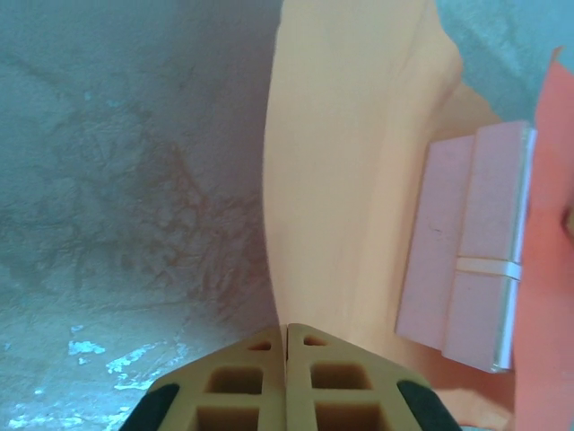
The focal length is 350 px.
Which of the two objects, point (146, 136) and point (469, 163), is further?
point (469, 163)

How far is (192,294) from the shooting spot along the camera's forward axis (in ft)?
0.541

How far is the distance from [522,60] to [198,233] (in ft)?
1.267

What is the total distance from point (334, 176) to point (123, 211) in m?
0.122

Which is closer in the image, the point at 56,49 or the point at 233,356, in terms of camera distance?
the point at 233,356

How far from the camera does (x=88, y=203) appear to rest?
140mm

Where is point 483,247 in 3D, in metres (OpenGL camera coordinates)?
(0.122, -0.021, -0.210)

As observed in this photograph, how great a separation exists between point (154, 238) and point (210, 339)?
0.057 metres

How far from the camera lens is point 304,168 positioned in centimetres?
20.3

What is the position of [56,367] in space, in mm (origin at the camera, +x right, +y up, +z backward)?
(-88, -60, -134)

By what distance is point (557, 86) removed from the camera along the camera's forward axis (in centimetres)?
22.7

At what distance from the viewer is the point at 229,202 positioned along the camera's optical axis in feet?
0.575

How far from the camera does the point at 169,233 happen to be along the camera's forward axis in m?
0.158

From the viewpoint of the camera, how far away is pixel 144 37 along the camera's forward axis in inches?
5.98

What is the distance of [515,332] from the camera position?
199 millimetres

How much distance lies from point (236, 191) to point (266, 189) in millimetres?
19

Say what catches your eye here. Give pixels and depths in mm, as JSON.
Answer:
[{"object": "paper", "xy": [341, 180], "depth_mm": 219}, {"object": "gift box", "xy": [471, 243], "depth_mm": 217}]

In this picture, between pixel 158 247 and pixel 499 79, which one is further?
pixel 499 79
